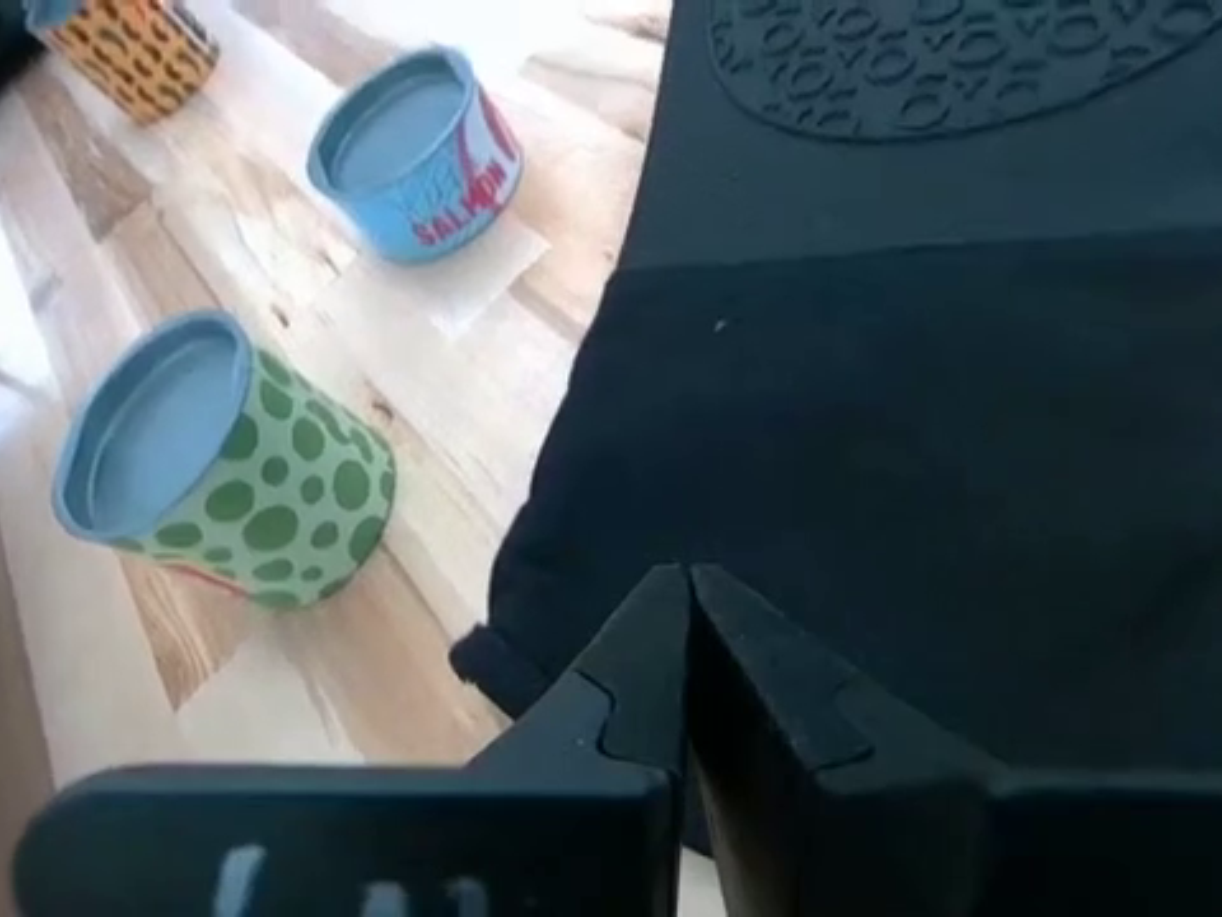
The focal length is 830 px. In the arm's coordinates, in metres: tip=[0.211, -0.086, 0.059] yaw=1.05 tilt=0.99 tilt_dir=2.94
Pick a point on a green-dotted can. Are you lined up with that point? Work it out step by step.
Green-dotted can: at (222, 472)
Spot straight below the gripper: (792, 706)
Error right in the picture ~ -0.117 m
Error up in the picture ~ 0.056 m
Picture right, in the arm's axes = (cos(yaw), sin(yaw)) = (cos(1.05), sin(1.05)) = (0.498, 0.867)
Picture up, in the arm's axes = (-sin(yaw), cos(yaw)) = (-0.867, 0.498)
Move = error right * picture right + error up * picture up = -0.117 * (0.498, 0.867) + 0.056 * (-0.867, 0.498) = (-0.107, -0.074) m
New position = tip + move = (0.211, -0.086) + (-0.107, -0.074) = (0.104, -0.160) m
Distance to move = sqrt((-0.107)**2 + (-0.074)**2) = 0.130 m
Lined up (within 0.02 m)? 0.130 >= 0.02, so no
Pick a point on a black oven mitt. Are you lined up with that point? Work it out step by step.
Black oven mitt: at (958, 406)
Spot straight below the gripper: (792, 706)
Error right in the picture ~ 0.039 m
Error up in the picture ~ 0.054 m
Picture right, in the arm's axes = (cos(yaw), sin(yaw)) = (cos(1.05), sin(1.05)) = (0.498, 0.867)
Picture up, in the arm's axes = (-sin(yaw), cos(yaw)) = (-0.867, 0.498)
Move = error right * picture right + error up * picture up = 0.039 * (0.498, 0.867) + 0.054 * (-0.867, 0.498) = (-0.027, 0.061) m
New position = tip + move = (0.211, -0.086) + (-0.027, 0.061) = (0.184, -0.025) m
Distance to move = sqrt((-0.027)**2 + 0.061**2) = 0.067 m
Lined up (within 0.02 m)? 0.067 >= 0.02, so no
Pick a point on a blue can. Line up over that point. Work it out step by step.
Blue can: at (411, 154)
Spot straight below the gripper: (792, 706)
Error right in the picture ~ -0.103 m
Error up in the picture ~ 0.189 m
Picture right, in the arm's axes = (cos(yaw), sin(yaw)) = (cos(1.05), sin(1.05)) = (0.498, 0.867)
Picture up, in the arm's axes = (-sin(yaw), cos(yaw)) = (-0.867, 0.498)
Move = error right * picture right + error up * picture up = -0.103 * (0.498, 0.867) + 0.189 * (-0.867, 0.498) = (-0.215, 0.005) m
New position = tip + move = (0.211, -0.086) + (-0.215, 0.005) = (-0.004, -0.081) m
Distance to move = sqrt((-0.215)**2 + 0.005**2) = 0.215 m
Already lined up (within 0.02 m)? 0.215 >= 0.02, so no
